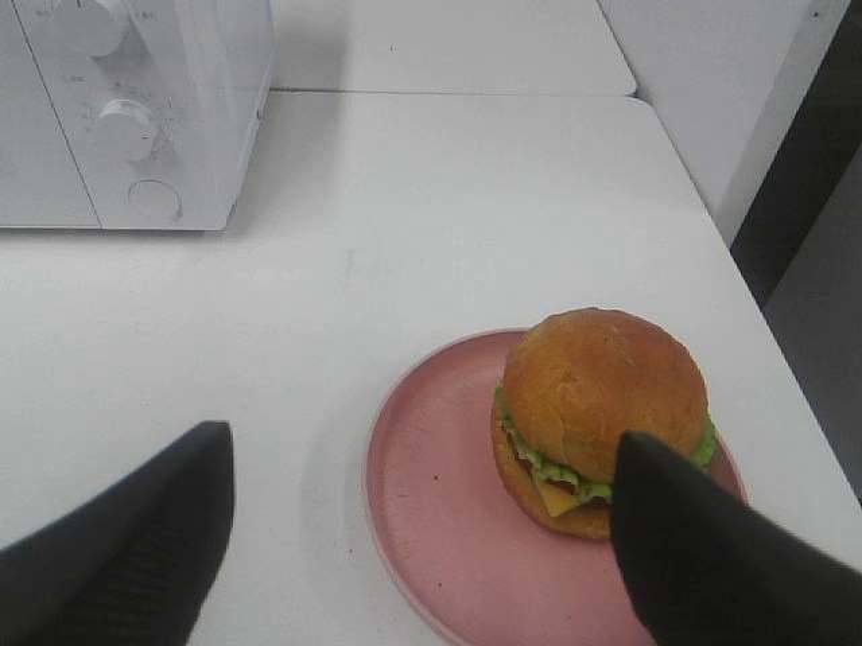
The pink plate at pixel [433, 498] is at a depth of 14.7 inches.
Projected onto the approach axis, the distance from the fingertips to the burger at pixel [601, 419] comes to 6.7 inches.
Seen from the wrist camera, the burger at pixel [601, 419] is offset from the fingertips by 3.2 inches right.
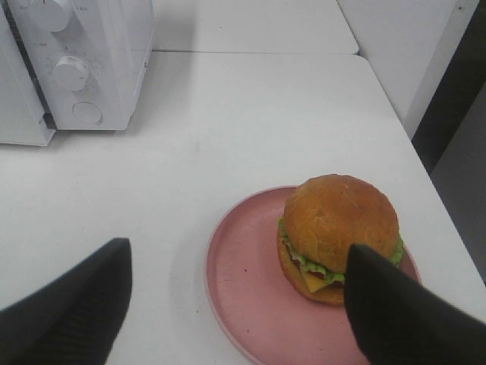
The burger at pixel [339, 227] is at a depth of 12.4 inches.
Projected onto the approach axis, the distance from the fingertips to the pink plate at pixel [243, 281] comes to 8.2 inches.
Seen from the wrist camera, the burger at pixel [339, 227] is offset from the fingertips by 3.3 inches right.
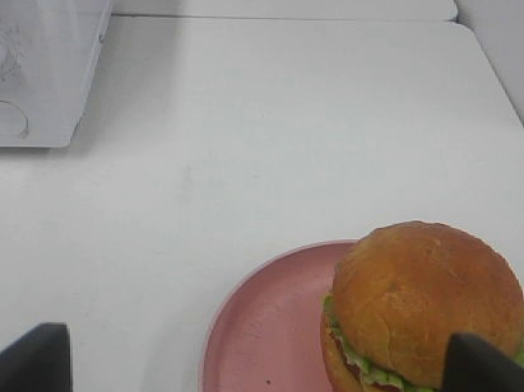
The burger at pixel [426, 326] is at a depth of 12.4 inches.
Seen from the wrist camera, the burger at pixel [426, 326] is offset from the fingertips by 3.3 inches right.
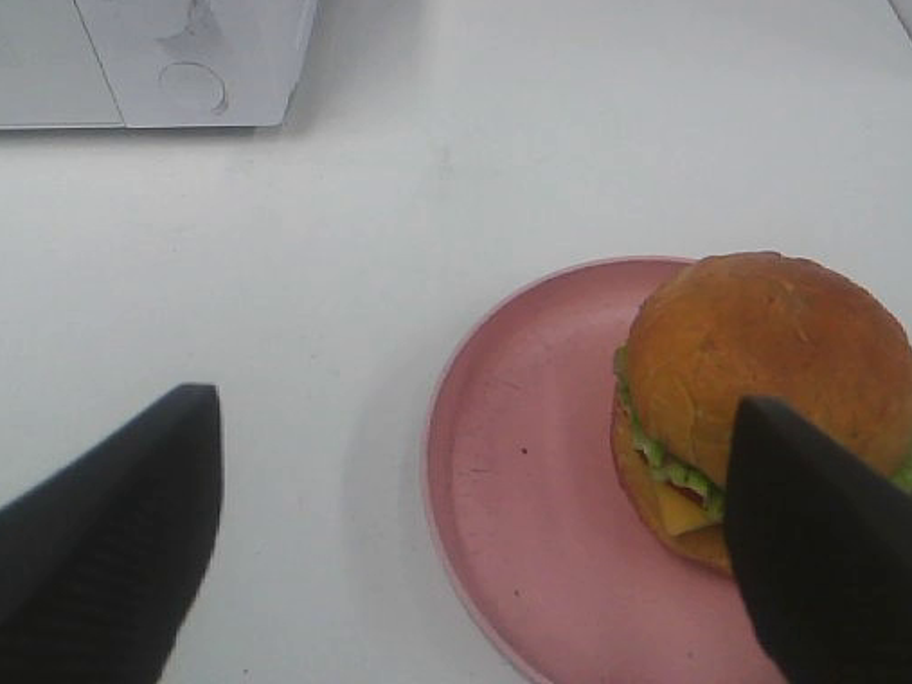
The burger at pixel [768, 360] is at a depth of 10.3 inches.
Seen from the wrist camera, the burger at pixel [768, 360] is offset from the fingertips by 3.4 inches right.
